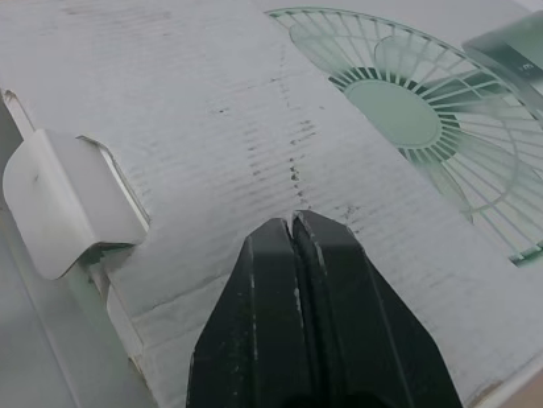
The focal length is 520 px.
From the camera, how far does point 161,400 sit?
0.08m

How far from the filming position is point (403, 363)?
0.06 meters

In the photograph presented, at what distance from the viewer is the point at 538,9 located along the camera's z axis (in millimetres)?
229

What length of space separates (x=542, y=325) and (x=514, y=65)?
112 mm

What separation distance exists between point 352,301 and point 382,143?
0.230ft

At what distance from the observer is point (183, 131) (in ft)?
0.40

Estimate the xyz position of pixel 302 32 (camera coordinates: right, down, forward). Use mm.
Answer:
(10, -55, 166)

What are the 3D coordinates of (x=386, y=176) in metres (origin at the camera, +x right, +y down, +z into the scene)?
(0.027, -0.007, 0.124)

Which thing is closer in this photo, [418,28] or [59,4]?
[59,4]

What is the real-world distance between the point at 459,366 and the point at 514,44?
14.7 cm

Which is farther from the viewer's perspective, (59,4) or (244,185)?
(59,4)

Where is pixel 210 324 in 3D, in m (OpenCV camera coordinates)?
(-0.009, 0.017, 0.073)

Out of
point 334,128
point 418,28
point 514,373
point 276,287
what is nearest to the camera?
point 276,287

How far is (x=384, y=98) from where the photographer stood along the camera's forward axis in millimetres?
152

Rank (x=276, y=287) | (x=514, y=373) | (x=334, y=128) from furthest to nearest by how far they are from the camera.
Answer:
(x=334, y=128)
(x=514, y=373)
(x=276, y=287)

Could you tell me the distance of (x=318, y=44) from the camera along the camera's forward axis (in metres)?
0.16

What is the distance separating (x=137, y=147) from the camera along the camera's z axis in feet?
0.37

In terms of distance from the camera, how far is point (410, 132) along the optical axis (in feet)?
0.47

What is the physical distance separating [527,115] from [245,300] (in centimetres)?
13.0

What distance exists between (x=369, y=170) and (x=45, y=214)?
7.3cm

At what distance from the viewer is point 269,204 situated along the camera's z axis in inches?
4.45

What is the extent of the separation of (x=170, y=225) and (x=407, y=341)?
53mm

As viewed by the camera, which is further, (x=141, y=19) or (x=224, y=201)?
(x=141, y=19)
